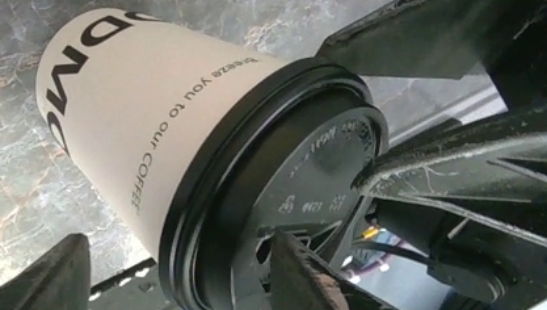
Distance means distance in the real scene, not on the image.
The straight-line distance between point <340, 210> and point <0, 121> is 13.6 cm.
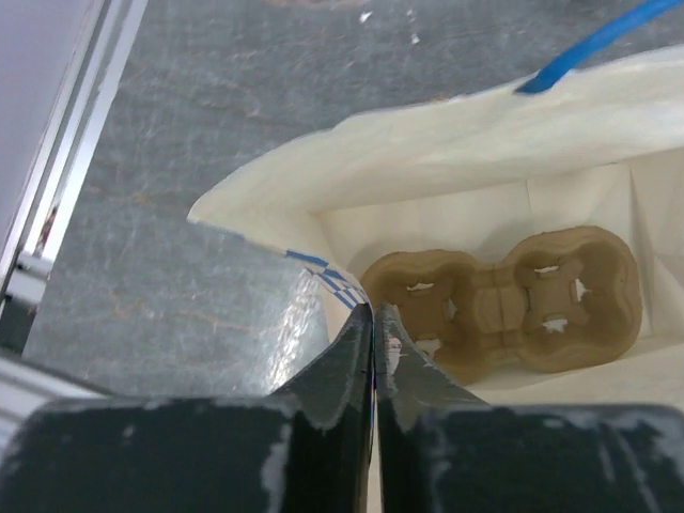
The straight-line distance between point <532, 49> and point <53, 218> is 44.4 cm.
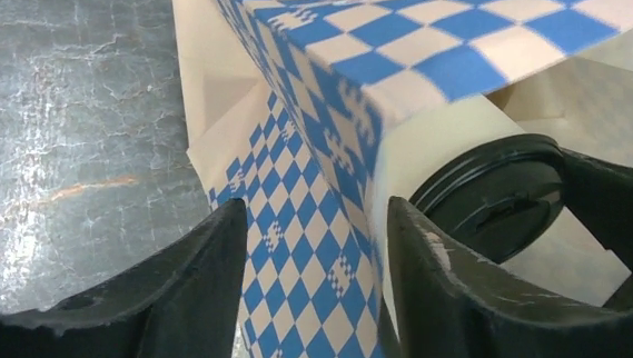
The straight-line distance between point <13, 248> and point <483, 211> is 29.1 cm.
